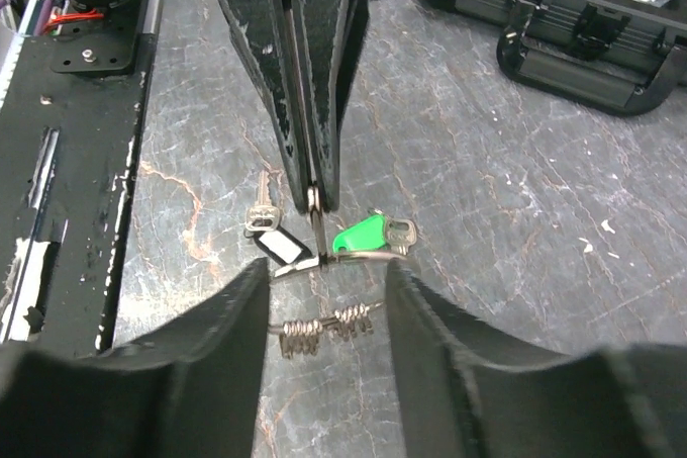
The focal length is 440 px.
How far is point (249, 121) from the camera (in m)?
0.360
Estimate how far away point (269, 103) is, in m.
0.123
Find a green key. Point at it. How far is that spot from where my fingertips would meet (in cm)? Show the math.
Where the fingertips would meet: pixel (327, 266), depth ~ 15.0 cm
Green key: pixel (362, 238), depth ~ 30.7 cm
Forward = object depth - fingertip depth = 30.7 - 15.0 = 15.7 cm
Right of the fingertips ~ 2.3 cm
Down from the fingertips ~ -0.2 cm
Total distance = sqrt(forward**2 + right**2 + down**2) = sqrt(15.7**2 + 2.3**2 + (-0.2)**2) = 15.9 cm
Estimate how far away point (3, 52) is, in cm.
39.2
